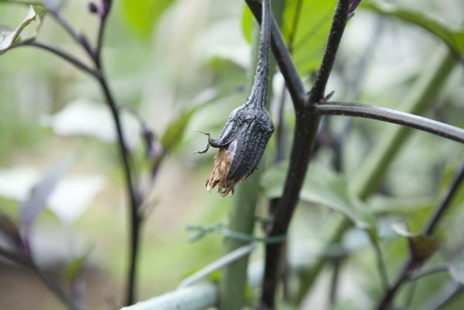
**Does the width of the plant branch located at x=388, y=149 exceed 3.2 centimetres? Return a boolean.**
false

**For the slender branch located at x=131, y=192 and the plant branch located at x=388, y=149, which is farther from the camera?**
the plant branch

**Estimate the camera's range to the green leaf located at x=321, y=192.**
49 centimetres

